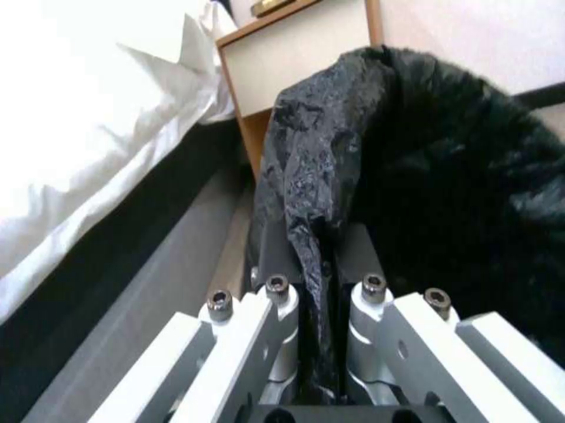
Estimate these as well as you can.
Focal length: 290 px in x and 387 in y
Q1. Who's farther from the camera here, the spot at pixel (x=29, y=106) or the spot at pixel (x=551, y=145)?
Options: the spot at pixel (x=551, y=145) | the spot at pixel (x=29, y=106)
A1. the spot at pixel (x=29, y=106)

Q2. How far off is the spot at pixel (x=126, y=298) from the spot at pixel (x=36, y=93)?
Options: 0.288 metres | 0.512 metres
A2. 0.288 metres

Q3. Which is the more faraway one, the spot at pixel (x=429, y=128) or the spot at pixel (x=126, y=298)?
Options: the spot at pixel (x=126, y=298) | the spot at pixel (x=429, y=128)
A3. the spot at pixel (x=126, y=298)

